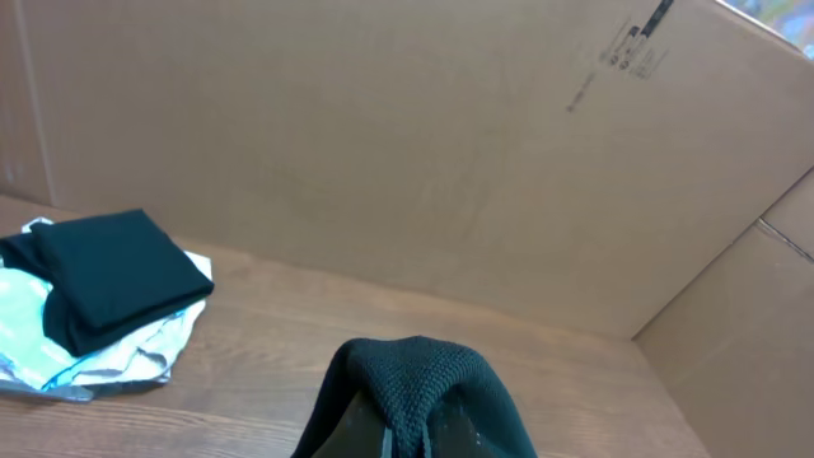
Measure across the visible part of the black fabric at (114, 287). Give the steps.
Real size ≈ 18.3 cm
Endpoints: (82, 220), (135, 328)
Size in pixels = √((135 - 82)² + (328 - 220)²) = 120 px
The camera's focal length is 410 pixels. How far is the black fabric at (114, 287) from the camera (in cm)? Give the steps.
Distance from the camera = focal length · real size / size in pixels = 410 · 18.3 / 120 = 62.5 cm
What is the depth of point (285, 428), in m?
0.643
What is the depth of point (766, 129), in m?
0.816
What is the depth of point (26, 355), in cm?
51.3
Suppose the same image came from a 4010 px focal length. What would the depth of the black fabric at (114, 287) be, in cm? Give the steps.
Distance from the camera = focal length · real size / size in pixels = 4010 · 18.3 / 120 = 611.5 cm
